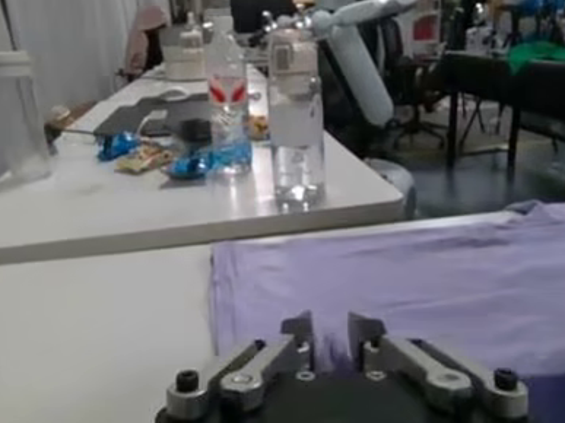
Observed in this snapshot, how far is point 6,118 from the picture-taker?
0.748m

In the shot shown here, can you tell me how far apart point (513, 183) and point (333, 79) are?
1312 millimetres

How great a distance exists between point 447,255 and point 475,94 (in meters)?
2.571

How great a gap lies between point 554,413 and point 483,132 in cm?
407.1

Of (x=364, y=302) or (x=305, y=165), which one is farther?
(x=305, y=165)

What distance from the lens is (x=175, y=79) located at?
2080 mm

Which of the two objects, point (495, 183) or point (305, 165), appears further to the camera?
point (495, 183)

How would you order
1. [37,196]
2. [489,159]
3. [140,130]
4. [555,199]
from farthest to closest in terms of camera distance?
1. [489,159]
2. [555,199]
3. [140,130]
4. [37,196]

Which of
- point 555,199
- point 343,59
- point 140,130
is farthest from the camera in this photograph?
point 555,199

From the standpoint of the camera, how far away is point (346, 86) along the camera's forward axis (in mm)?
2186

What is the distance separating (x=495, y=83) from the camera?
2526mm

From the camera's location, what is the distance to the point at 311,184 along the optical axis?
0.614 metres

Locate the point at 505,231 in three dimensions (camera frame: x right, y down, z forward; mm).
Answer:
(231, 20, 487)

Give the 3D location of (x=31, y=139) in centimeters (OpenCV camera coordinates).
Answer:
(-39.5, -11.4, 77.2)

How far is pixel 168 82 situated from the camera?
6.737 ft

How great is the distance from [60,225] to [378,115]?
1.818m

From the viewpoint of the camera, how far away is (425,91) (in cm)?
360.1

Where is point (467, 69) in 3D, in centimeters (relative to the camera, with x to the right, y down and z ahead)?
(106.8, -81.6, 271.8)

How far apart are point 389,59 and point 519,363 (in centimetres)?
366.0

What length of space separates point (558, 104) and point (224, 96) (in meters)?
2.008

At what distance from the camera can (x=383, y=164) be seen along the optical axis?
2.480m

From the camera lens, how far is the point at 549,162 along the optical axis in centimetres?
318.8
